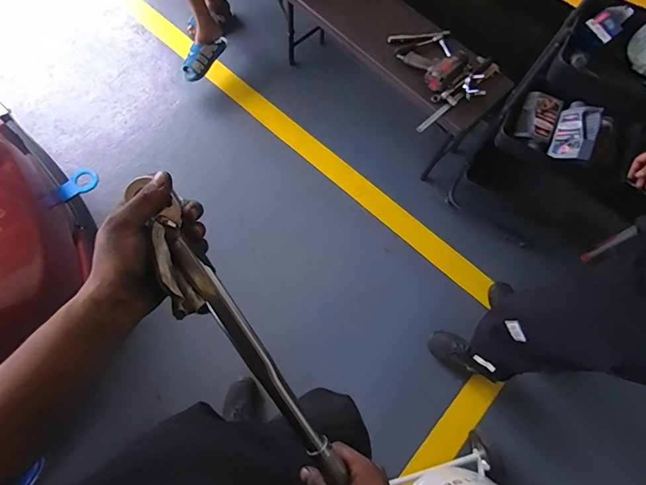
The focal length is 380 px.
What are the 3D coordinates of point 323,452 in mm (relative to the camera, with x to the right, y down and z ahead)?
(0, 231, 423)

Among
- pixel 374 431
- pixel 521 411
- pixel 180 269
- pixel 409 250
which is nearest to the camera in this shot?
pixel 180 269

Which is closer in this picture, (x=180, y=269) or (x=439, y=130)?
(x=180, y=269)

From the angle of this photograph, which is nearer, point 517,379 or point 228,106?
point 517,379

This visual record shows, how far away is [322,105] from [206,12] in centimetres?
65.6

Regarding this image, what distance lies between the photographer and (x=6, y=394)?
0.31 metres

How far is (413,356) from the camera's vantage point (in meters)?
1.40

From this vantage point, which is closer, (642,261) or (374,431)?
(642,261)

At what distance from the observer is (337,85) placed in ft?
5.71

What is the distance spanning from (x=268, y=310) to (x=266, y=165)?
0.61m

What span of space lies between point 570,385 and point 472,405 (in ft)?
1.15

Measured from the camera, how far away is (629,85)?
104.2 centimetres

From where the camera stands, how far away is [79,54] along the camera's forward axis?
173.6cm

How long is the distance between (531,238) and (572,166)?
0.29 metres

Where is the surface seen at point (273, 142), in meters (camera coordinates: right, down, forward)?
(-0.216, -0.430, 1.632)

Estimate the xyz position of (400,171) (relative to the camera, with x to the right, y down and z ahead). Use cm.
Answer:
(33.4, -31.2, 168.6)

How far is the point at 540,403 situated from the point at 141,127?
1800mm

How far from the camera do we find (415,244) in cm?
153.2

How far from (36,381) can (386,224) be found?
135.9 centimetres

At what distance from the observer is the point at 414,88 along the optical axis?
50.78 inches

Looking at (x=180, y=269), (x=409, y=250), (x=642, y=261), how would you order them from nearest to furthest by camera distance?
(x=180, y=269) → (x=642, y=261) → (x=409, y=250)

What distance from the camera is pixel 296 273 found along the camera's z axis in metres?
1.59

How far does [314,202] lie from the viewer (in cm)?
161.1
